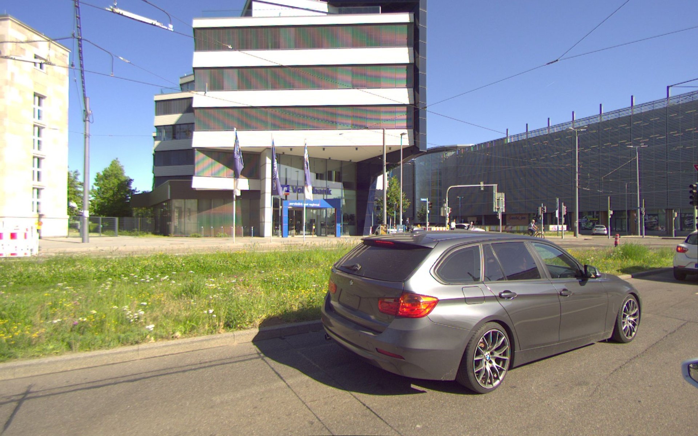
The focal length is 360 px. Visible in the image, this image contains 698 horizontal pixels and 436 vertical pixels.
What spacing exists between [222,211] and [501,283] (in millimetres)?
36238

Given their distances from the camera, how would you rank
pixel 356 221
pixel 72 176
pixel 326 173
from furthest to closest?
pixel 72 176
pixel 326 173
pixel 356 221

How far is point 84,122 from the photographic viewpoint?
22.7 m

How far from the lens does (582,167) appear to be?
246ft

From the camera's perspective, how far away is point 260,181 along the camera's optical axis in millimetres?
35958

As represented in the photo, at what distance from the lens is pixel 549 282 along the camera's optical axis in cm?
400

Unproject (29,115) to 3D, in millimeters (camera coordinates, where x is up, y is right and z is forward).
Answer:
(7715, -24589, 27358)

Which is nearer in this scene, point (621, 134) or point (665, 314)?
point (665, 314)

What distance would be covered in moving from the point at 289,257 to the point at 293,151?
88.0 ft

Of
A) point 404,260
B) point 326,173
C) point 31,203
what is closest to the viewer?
point 404,260

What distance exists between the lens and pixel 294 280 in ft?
23.3

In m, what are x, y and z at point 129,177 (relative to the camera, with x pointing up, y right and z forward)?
(8.43, -45.68, 73.55)

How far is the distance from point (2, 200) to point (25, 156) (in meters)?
3.61

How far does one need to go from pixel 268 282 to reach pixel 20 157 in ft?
101

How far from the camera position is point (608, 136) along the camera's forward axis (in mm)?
73135

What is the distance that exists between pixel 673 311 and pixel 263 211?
3162 cm

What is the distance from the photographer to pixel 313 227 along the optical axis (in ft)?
145

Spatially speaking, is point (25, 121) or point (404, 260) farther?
point (25, 121)

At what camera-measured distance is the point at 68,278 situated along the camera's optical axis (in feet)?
25.9

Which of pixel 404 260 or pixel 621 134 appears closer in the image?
pixel 404 260

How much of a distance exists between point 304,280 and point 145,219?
170 feet

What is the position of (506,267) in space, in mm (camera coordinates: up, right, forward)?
(-486, 1653, 3828)

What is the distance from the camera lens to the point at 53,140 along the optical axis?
29268 millimetres
